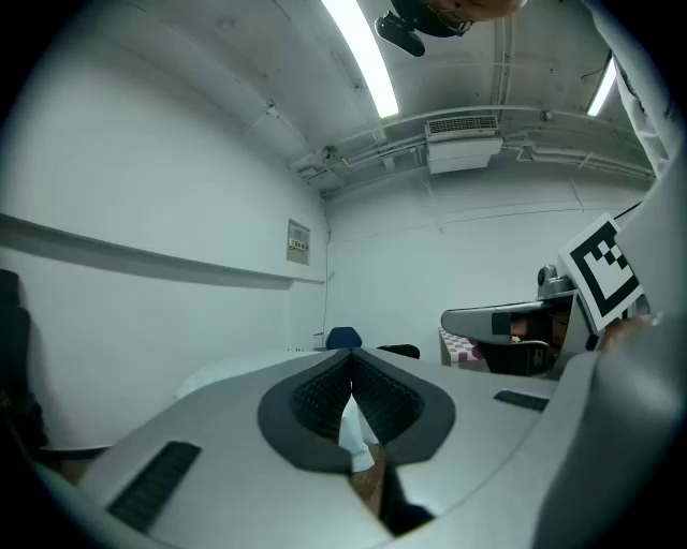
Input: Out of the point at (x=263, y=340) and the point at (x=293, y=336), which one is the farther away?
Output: the point at (x=293, y=336)
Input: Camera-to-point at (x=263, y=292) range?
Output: 1.64 meters
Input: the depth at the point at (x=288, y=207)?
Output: 1.87 meters
